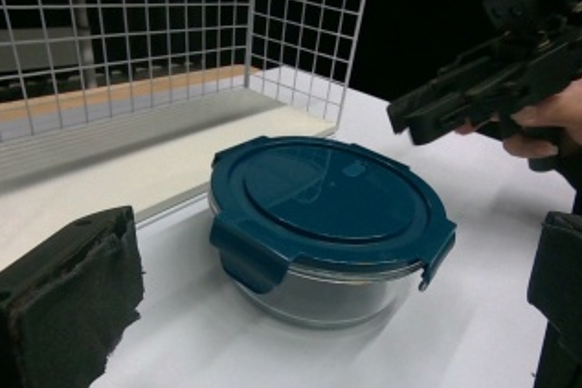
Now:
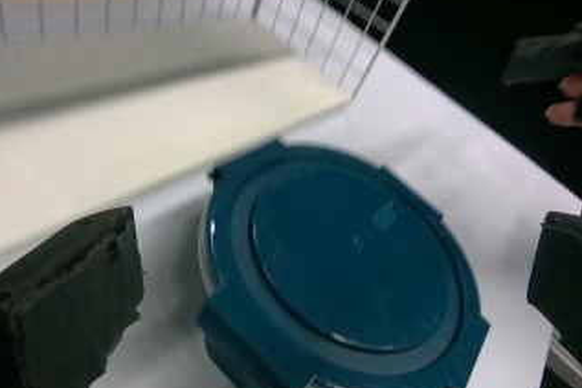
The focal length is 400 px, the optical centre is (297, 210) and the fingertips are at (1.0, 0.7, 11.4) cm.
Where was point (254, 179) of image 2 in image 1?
[245, 158]
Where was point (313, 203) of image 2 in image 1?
[293, 166]
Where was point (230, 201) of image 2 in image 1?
[227, 171]
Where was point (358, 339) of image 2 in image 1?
[336, 232]
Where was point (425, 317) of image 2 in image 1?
[395, 220]
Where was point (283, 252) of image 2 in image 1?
[271, 192]
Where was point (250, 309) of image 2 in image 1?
[247, 222]
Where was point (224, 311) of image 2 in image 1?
[226, 223]
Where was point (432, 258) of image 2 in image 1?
[398, 188]
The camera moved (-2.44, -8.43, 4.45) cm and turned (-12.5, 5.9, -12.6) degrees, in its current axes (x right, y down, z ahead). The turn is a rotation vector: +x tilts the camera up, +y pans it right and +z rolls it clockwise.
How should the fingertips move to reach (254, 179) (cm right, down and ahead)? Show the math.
In image 1: (245, 158)
Lens distortion: small
With the camera's turn undone = (245, 158) rotated by (12.5, -5.9, 12.6) degrees = (222, 48)
Parallax in y = 48 - 179 = -131 px
Pixels from centre = 48 - 210 = -162 px
Depth = (focal length · move down - pixels from centre · move ahead) / parallax = (400 · (-8.43) - (-162) · 4.45) / (-131) = (-3372 - (-720.9)) / (-131) = -2651.1 / (-131) = 20.2 cm
Right of the camera = (x - centre x) · depth / focal length = (254 - 297) · 20.2 / 400 = -2.2 cm
Down from the camera = (y - centre y) · depth / focal length = (179 - 210) · 20.2 / 400 = -1.6 cm
Offset = (right, down, depth) - fingertips = (-2.2, -1.6, 20.2) - (1.0, 0.7, 11.4) = (-3.2, -2.3, 8.8) cm
Would closing now pinch that exact spot? no
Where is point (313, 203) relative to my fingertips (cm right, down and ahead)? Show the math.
In image 1: (293, 166)
Lens distortion: small
With the camera's turn undone = (293, 166) rotated by (12.5, -5.9, 12.6) degrees = (271, 70)
Parallax in y = 70 - 203 = -133 px
Pixels from centre = 70 - 210 = -140 px
Depth = (focal length · move down - pixels from centre · move ahead) / parallax = (400 · (-8.43) - (-140) · 4.45) / (-133) = (-3372 - (-623)) / (-133) = -2749 / (-133) = 20.7 cm
Right of the camera = (x - centre x) · depth / focal length = (313 - 297) · 20.7 / 400 = 0.8 cm
Down from the camera = (y - centre y) · depth / focal length = (203 - 210) · 20.7 / 400 = -0.4 cm
Offset = (right, down, depth) - fingertips = (0.8, -0.4, 20.7) - (1.0, 0.7, 11.4) = (-0.2, -1.1, 9.3) cm
Would closing now pinch that exact spot? no
